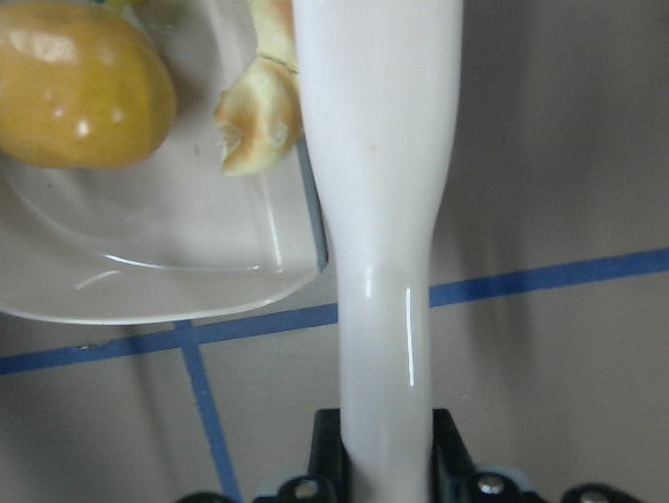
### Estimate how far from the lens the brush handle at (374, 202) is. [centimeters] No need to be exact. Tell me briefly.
The depth is 13 cm.

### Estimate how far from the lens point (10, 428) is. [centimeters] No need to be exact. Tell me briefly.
The depth is 30 cm.

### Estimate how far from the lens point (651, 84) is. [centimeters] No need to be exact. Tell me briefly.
The depth is 20 cm.

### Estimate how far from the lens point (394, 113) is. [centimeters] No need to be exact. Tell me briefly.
The depth is 13 cm.

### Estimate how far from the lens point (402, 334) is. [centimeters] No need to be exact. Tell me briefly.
The depth is 13 cm.

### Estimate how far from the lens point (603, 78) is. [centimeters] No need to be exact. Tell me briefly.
The depth is 21 cm.

